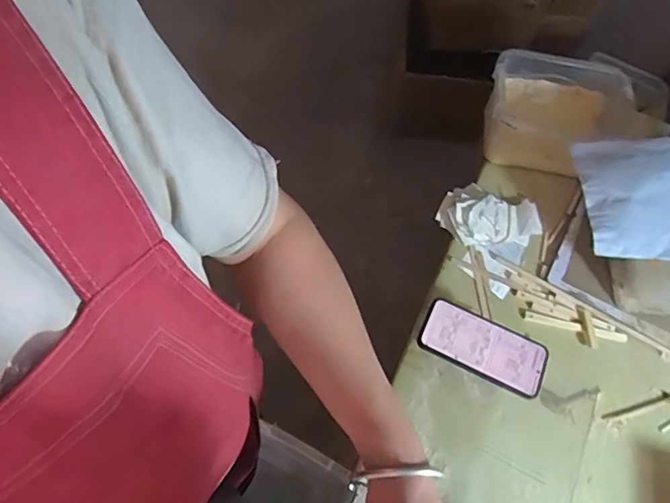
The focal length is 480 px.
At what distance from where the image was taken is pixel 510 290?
32.03 inches

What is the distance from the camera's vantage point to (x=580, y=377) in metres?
0.748

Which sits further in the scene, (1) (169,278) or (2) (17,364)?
(1) (169,278)

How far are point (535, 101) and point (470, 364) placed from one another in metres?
0.556

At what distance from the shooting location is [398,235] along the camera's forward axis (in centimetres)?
178.9

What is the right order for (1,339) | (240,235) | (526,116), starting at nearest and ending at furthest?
(1,339), (240,235), (526,116)

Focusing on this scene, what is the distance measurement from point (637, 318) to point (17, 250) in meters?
0.857

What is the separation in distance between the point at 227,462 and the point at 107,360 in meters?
0.125

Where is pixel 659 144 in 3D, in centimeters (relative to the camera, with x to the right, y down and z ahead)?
(47.6, -15.6, 70.7)

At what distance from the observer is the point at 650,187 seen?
2.193ft

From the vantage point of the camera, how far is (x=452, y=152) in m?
2.029

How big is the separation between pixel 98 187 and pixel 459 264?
27.53 inches

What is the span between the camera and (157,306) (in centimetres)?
24.6

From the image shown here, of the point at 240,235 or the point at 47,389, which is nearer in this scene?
the point at 47,389

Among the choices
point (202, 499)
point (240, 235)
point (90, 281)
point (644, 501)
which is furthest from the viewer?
point (644, 501)

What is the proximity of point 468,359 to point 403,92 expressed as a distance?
1.673 metres

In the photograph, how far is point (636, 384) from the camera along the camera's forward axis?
74.0 cm

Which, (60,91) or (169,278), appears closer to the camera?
(60,91)

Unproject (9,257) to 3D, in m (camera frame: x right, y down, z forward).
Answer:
(-0.127, 0.002, 0.188)

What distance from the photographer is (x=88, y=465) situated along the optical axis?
0.224 metres

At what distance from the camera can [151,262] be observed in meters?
0.240

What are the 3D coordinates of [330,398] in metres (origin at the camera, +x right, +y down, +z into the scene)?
(-0.004, 0.121, 0.397)

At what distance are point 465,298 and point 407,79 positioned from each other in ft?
4.501
